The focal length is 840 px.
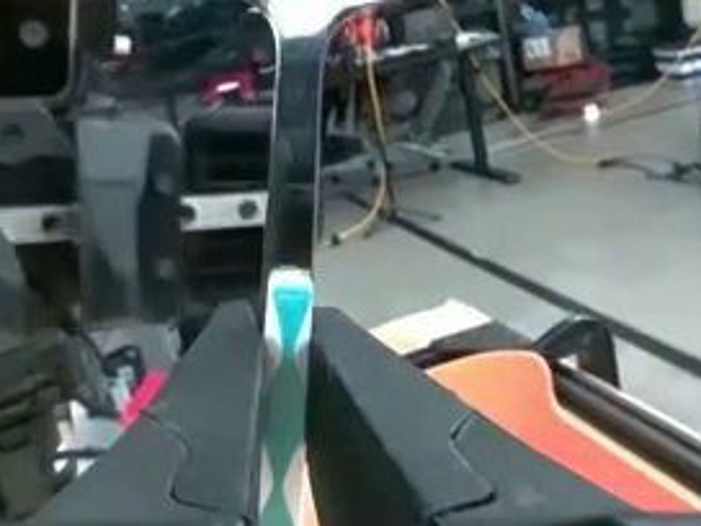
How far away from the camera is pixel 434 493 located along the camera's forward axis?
6.6 centimetres

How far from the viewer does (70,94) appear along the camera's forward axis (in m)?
0.245

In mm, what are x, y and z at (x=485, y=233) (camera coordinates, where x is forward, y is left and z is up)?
(3829, -572, 138)

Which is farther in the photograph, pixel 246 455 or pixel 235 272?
pixel 235 272

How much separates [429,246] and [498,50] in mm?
1749

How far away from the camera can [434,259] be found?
11.787 ft

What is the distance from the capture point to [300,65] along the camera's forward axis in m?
0.109

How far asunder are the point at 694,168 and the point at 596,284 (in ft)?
4.399

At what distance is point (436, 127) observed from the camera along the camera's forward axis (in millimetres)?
4906

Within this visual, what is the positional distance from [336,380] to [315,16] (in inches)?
2.02

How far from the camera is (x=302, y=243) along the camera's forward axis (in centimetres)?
10.7

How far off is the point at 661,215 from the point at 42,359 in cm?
343.3

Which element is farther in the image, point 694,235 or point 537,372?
point 694,235

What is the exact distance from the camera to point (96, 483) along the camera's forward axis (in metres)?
0.062

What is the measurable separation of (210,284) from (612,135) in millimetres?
4887

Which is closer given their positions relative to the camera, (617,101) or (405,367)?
(405,367)

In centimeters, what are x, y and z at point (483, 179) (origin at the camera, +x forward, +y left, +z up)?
(471.9, -69.6, 46.4)

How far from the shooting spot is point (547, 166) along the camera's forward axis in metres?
4.670

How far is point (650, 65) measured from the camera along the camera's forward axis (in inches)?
203.21

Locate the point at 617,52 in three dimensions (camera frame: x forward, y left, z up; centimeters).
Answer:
(512.1, -152.8, 123.7)

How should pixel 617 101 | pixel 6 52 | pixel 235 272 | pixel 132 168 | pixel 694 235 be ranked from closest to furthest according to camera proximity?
1. pixel 132 168
2. pixel 6 52
3. pixel 235 272
4. pixel 694 235
5. pixel 617 101

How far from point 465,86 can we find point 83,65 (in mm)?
4736

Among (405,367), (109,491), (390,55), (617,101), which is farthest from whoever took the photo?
(617,101)
